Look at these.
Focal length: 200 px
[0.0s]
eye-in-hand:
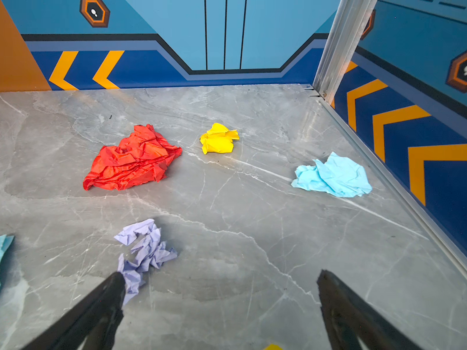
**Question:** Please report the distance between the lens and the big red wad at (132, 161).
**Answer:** 210 mm.

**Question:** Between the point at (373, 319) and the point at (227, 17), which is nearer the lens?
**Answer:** The point at (373, 319).

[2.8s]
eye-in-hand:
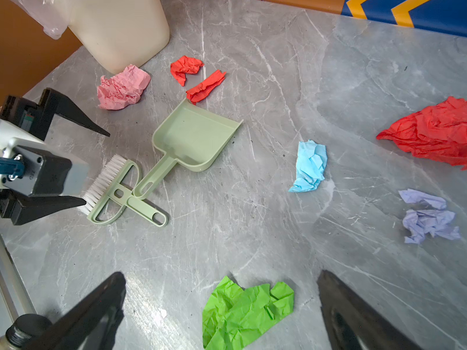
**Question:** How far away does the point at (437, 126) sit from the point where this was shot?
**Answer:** 252 mm.

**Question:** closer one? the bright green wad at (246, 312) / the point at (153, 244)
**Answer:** The bright green wad at (246, 312).

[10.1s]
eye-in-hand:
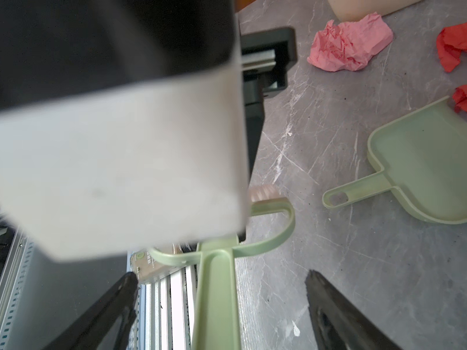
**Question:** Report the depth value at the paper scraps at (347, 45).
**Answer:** 318 mm.

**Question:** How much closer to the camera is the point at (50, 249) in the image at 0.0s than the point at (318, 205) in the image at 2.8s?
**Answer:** 93 mm.

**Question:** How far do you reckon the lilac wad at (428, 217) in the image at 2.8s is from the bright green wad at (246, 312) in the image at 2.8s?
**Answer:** 220 mm.

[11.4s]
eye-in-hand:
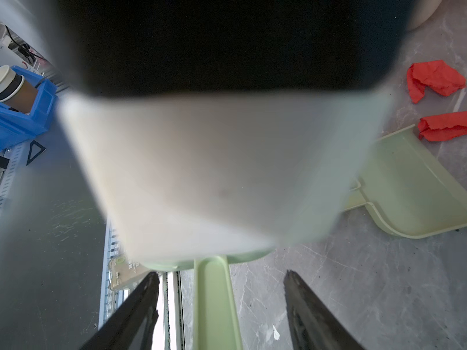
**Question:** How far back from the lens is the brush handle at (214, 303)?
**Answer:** 96 mm.

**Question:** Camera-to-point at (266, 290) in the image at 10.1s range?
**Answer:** 260 mm.

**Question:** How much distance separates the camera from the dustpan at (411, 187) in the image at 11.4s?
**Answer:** 272 mm.

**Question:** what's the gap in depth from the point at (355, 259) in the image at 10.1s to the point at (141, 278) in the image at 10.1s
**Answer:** 44 mm.

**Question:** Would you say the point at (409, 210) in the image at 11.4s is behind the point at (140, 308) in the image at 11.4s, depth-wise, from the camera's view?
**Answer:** Yes.

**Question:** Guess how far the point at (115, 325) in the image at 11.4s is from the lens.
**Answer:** 63 mm.

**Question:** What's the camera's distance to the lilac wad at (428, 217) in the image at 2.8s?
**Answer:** 228 mm.

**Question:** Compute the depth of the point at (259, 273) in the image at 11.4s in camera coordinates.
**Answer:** 275 mm.

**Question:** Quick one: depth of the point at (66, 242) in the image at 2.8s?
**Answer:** 296 mm.

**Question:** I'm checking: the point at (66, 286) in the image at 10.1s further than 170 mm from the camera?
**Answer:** Yes.

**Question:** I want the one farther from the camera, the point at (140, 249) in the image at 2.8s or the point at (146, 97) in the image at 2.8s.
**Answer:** The point at (146, 97) in the image at 2.8s.

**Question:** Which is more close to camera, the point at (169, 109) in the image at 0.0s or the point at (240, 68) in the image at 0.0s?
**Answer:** The point at (169, 109) in the image at 0.0s.

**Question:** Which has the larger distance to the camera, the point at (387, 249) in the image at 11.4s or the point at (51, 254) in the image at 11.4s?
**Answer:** The point at (51, 254) in the image at 11.4s.

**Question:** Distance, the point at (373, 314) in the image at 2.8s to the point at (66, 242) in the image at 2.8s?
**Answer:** 387 mm.

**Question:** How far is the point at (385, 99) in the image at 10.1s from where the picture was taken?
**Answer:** 293 mm.

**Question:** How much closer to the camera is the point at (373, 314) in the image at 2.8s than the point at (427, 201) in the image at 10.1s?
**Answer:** 165 mm.

